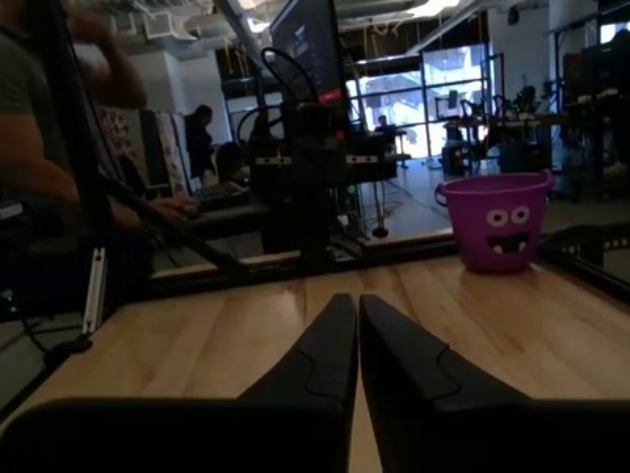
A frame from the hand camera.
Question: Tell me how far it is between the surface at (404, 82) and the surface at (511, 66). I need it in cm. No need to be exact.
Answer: 140 centimetres

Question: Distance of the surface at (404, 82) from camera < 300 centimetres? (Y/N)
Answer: N

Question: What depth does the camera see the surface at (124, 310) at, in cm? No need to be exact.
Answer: 74 centimetres

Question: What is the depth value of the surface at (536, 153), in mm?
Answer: 4778 millimetres

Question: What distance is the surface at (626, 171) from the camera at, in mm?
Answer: 4299 millimetres

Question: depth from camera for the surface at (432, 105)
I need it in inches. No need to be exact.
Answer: 215 inches

